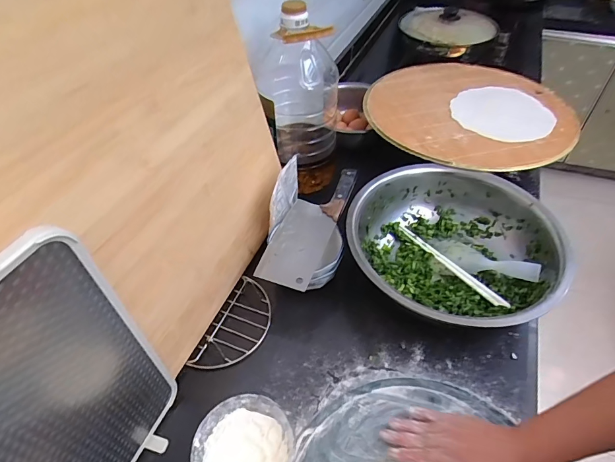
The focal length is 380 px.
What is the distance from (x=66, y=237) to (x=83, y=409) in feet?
0.620

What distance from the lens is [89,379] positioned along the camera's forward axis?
14.74 inches

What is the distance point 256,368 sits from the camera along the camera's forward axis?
577mm

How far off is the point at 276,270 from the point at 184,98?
0.275m

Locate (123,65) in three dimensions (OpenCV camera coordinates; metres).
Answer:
(-0.203, -0.183, 0.423)

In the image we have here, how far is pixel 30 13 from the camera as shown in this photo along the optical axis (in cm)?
33.2

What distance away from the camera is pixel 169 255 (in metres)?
0.525

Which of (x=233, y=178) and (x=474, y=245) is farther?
(x=474, y=245)

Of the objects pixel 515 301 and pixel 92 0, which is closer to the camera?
pixel 92 0

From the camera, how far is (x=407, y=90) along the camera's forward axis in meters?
0.951

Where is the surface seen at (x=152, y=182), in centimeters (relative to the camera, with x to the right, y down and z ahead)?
(-19.4, -6.1, 48.1)

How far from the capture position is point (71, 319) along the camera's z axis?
0.331 m

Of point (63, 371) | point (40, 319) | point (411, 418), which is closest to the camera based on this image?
point (40, 319)

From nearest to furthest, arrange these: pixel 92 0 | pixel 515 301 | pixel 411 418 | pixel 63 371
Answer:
pixel 63 371 < pixel 92 0 < pixel 411 418 < pixel 515 301

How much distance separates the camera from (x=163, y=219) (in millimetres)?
510

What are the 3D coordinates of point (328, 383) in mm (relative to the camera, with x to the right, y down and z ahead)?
(30, 224, 562)

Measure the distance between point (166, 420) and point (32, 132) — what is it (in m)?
0.401

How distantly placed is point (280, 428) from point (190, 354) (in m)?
0.172

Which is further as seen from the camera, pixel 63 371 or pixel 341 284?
pixel 341 284

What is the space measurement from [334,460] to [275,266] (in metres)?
0.273

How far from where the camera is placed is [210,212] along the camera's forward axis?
1.969ft

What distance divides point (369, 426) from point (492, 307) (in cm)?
26.1

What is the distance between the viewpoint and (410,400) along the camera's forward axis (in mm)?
535
